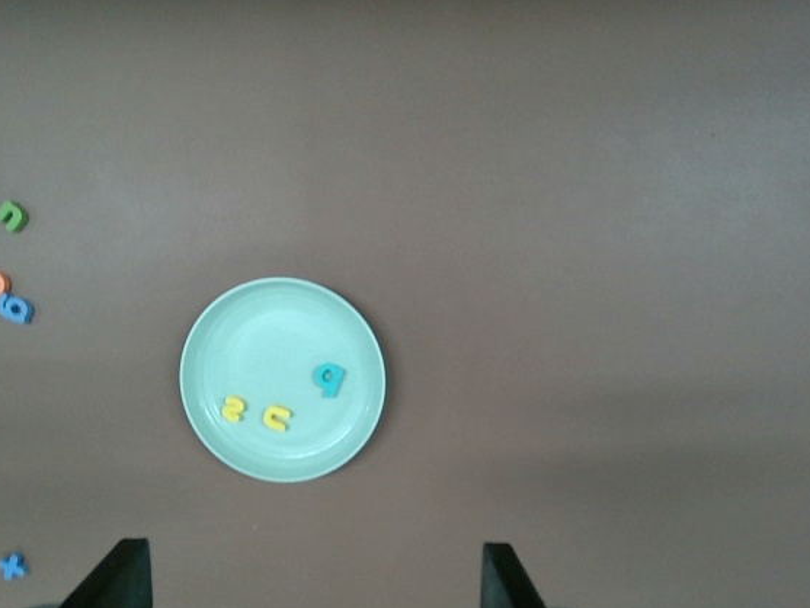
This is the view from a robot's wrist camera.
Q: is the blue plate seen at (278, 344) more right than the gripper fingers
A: No.
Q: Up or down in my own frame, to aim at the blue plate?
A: Up.
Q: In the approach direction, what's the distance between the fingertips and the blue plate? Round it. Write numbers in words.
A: Thirty-nine centimetres.
